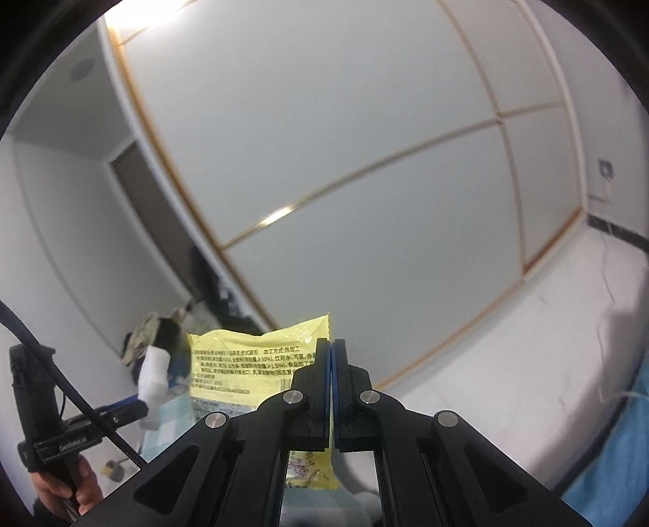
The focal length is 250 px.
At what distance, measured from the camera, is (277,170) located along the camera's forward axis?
381mm

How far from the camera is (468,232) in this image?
0.537 meters

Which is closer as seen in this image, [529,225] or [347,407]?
[347,407]

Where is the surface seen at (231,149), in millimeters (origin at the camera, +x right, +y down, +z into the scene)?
(-162, -216, 346)

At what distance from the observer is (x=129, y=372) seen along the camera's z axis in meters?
1.152

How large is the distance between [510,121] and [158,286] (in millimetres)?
2807

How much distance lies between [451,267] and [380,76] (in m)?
0.460

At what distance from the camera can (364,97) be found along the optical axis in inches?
14.19

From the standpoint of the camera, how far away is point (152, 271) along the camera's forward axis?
2.072 metres

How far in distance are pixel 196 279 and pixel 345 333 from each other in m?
0.406

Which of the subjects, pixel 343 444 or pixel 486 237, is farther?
pixel 486 237

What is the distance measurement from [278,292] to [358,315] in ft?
0.600

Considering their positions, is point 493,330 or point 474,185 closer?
point 474,185

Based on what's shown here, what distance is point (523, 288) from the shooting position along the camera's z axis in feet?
2.307

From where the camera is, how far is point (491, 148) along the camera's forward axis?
18.25 inches

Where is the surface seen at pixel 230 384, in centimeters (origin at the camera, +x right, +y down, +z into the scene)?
(-6.4, 6.5, 14.1)

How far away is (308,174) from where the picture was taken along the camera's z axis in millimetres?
398

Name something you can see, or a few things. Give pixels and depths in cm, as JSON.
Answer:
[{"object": "yellow snack wrapper", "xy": [248, 365], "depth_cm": 14.2}]
